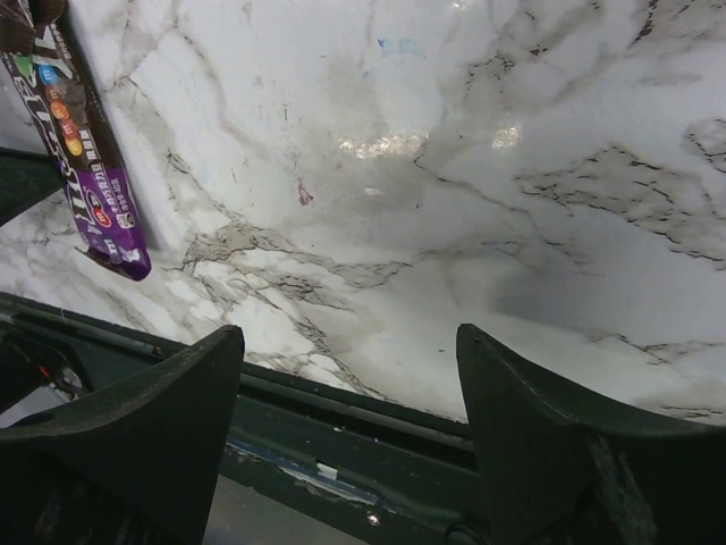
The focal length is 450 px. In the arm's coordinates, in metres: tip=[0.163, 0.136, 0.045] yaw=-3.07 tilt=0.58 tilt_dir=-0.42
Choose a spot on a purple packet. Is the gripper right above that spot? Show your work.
Purple packet: pixel (49, 70)
Where the gripper would land: (394, 280)
Offset right in the image: about -0.158 m
Offset up in the image: about 0.066 m
Image right, in the arm's axes = (cos(yaw), sin(yaw)) = (cos(-3.07), sin(-3.07)) = (-0.997, -0.072)
Image up, in the arm's axes = (-sin(yaw), cos(yaw)) = (0.072, -0.997)
Move = offset right * image right + offset up * image up = -0.158 * (-0.997, -0.072) + 0.066 * (0.072, -0.997) = (0.162, -0.054) m
Target = tip + move = (0.163, 0.136) + (0.162, -0.054) = (0.325, 0.082) m
Distance to move = sqrt(0.162^2 + (-0.054)^2) = 0.171 m
Lined up (within 0.02 m)? 0.171 >= 0.02, so no
